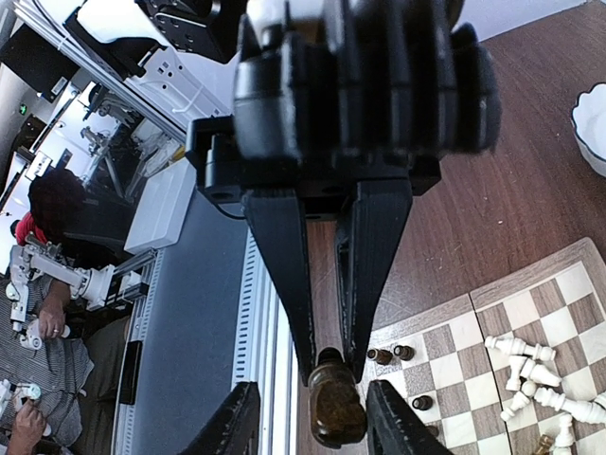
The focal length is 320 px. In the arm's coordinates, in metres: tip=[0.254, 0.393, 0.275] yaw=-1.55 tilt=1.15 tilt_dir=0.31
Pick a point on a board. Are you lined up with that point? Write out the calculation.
Board: pixel (547, 303)
Where the gripper would land if it went straight down: (452, 407)
Gap right in the image ≈ 0.112 m
Gap up in the image ≈ 0.071 m
Image right, in the arm's axes = (cos(yaw), sin(yaw)) = (cos(-1.55), sin(-1.55)) = (0.021, -1.000)
Image up, in the arm's axes = (-sin(yaw), cos(yaw)) = (1.000, 0.021)
Move = gap right × image right + gap up × image up = 0.112 × (0.021, -1.000) + 0.071 × (1.000, 0.021) = (0.073, -0.111) m
Target = tip + move = (0.254, 0.393) + (0.073, -0.111) = (0.327, 0.282) m
Length of the move = √(0.073² + (-0.111)²) = 0.133 m
Lined up (within 0.02 m)? 0.133 ≥ 0.02, so no
